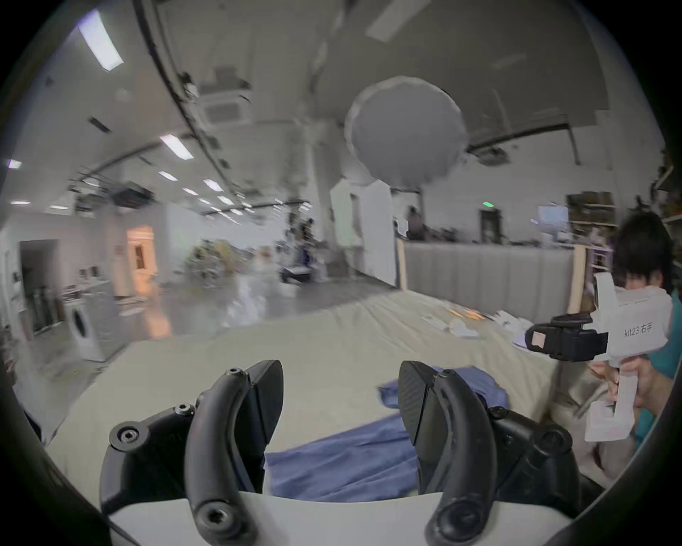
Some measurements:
Point (222, 322) has a depth from the camera of 2.4 meters.
Point (385, 264) appears at a camera distance of 3.4 meters.
The distance between the lens and point (276, 110) is 4.7 meters.
